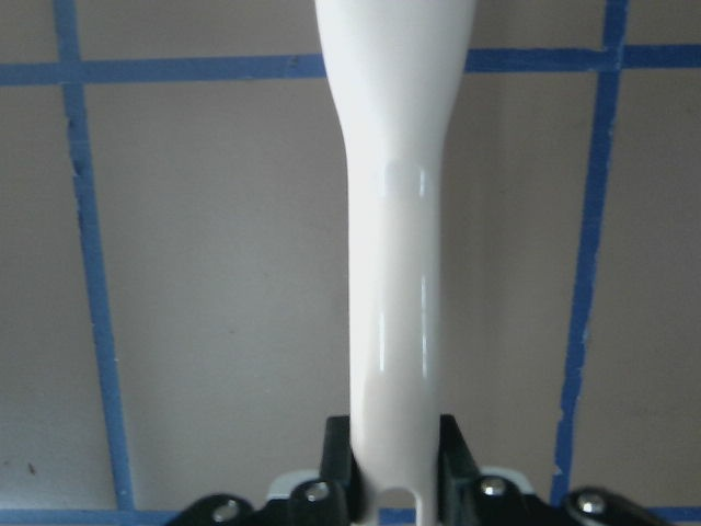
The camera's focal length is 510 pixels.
Along the viewing direction, how far away is the spot at pixel (345, 237)?
Answer:
24.3 centimeters
Estimate how far from the lens the spot at pixel (214, 71) is.
Answer:
22.6 centimeters
What's the distance to the spot at pixel (142, 258) from the camera position?
Answer:
24.9 centimeters
Give me the depth of the spot at pixel (141, 81).
Answer:
22.7 centimeters
Tell me the distance between the camera and the spot at pixel (3, 441).
Answer:
27.7 centimeters
Which is closest to the camera between the spot at pixel (367, 91) and the spot at pixel (186, 265)?
Answer:
the spot at pixel (367, 91)
